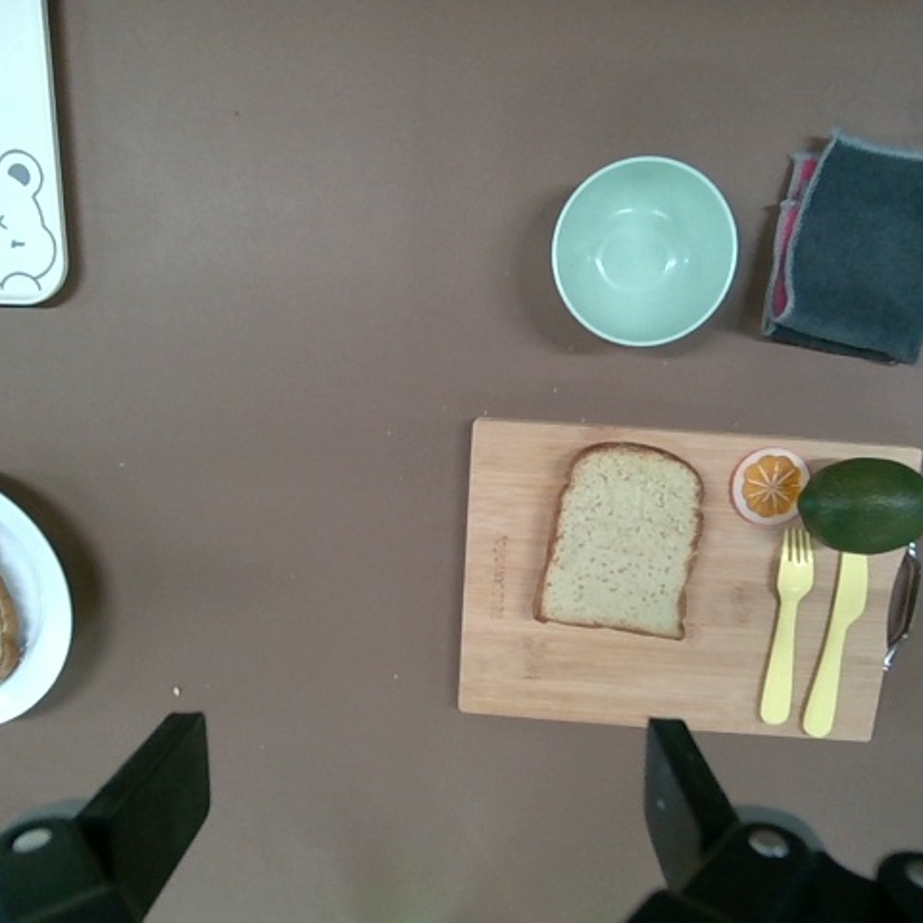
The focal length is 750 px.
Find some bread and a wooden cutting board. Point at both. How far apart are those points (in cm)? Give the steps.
Bread: at (625, 533), depth ~ 56.5 cm
Wooden cutting board: at (527, 668), depth ~ 59.4 cm
Gap across the image ~ 13.2 cm
Depth gap = 59.4 - 56.5 = 2.9 cm
Distance = sqrt(gap across the image**2 + depth gap**2) = sqrt(13.2**2 + 2.9**2) = 13.5 cm
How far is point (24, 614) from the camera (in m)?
0.592
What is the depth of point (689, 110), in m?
0.519
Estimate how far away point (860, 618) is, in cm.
56.8
